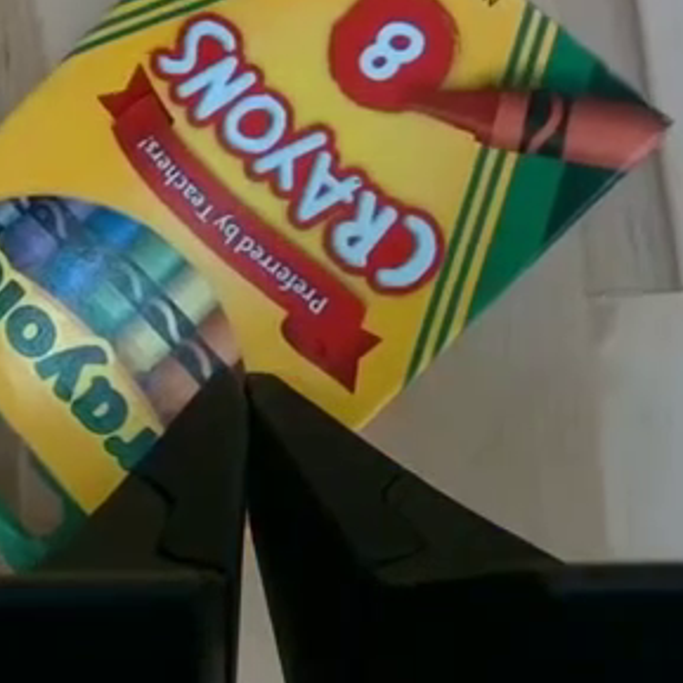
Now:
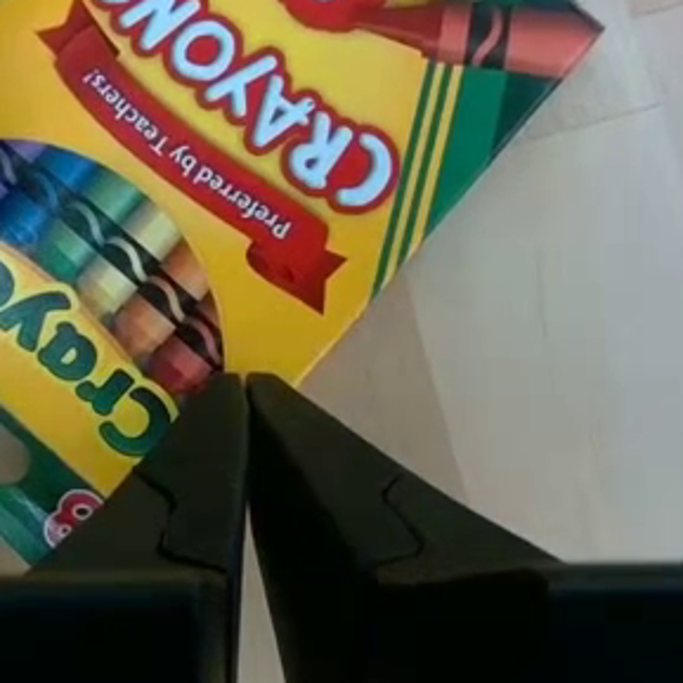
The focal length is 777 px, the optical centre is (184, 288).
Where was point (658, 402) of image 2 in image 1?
out of view
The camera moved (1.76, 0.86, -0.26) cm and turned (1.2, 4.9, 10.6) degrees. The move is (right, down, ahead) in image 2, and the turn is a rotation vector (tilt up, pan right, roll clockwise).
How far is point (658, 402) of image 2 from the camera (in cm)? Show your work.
Match in image 1: out of view, so can't triangulate
Estimated depth ~ 11.0 cm
